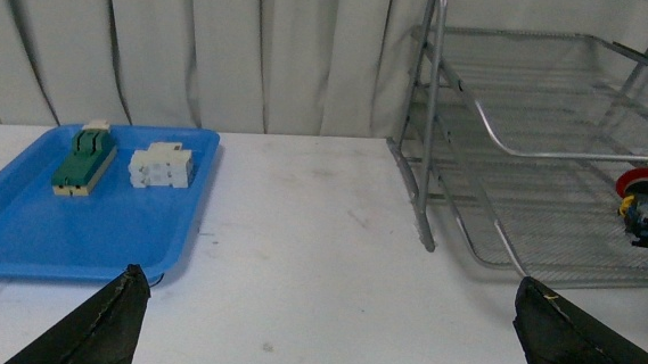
Is a right pan the correct fix for the blue tray at <23, 228> being off-centre? no
Which side should I shove the rack at <428, 125> from, left or right, so it slides out of the frame across the more distant side edge? right
Which side, right or left, should the arm veer to deliberately nudge the blue tray at <23, 228>? left
